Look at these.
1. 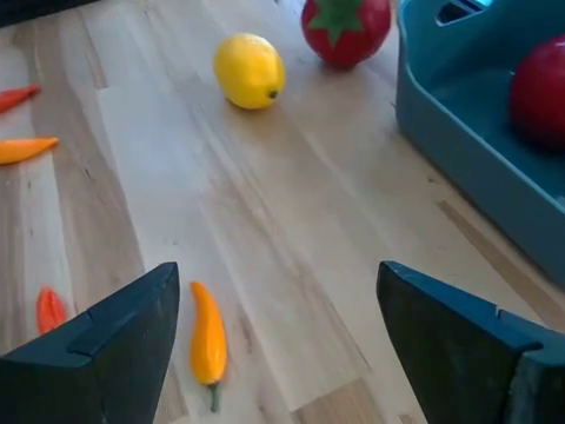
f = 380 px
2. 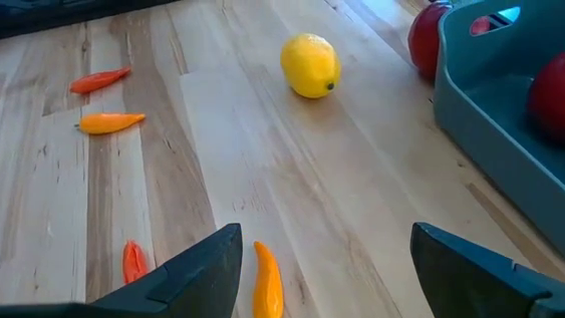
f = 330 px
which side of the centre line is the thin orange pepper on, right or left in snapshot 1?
left
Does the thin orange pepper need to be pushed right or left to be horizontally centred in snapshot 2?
right
